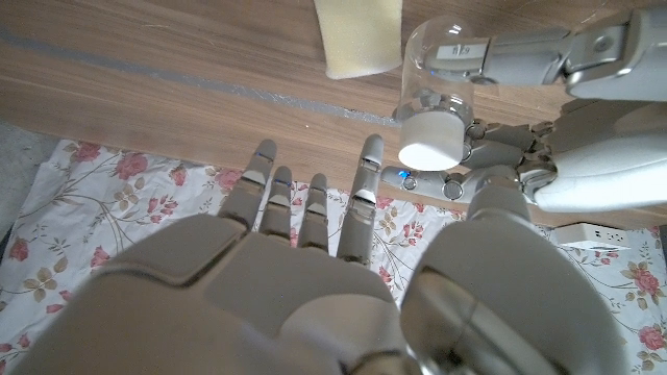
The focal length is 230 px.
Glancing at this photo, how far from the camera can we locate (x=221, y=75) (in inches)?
11.54

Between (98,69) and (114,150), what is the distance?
28.0 cm

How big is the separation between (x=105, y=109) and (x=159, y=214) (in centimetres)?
20.2

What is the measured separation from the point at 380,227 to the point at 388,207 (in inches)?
2.07

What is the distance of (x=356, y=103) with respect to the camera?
312mm

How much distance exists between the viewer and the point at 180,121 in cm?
39.0

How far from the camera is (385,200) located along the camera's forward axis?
1.967 ft

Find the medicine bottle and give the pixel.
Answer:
(437, 73)

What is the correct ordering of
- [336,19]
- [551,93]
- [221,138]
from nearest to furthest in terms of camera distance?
[336,19]
[551,93]
[221,138]

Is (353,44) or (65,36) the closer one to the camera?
(353,44)

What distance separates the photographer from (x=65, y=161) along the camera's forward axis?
19.24 inches

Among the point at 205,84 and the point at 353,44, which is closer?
the point at 353,44

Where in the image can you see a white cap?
(433, 141)

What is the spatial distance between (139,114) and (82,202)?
25.3 centimetres

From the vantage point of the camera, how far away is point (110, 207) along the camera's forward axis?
48.0cm

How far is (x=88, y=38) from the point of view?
264 mm

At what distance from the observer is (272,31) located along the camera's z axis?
0.774 feet

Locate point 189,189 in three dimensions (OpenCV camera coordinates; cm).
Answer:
(-33.5, -1.4, 52.2)

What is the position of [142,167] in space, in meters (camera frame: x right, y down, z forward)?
(-0.433, -0.059, 0.513)
